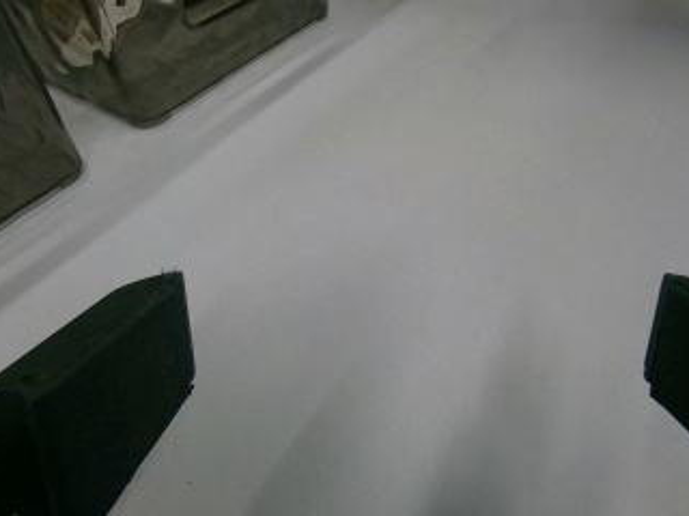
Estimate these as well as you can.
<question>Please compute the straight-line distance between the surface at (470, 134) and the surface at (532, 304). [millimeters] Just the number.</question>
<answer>96</answer>
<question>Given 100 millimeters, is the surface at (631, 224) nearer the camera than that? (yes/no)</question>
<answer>no</answer>
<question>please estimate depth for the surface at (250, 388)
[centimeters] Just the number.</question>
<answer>14.2</answer>
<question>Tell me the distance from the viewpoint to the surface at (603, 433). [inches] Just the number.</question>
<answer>5.3</answer>
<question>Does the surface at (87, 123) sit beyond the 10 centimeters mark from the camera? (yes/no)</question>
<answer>yes</answer>
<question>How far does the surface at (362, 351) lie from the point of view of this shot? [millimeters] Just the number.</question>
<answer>151</answer>
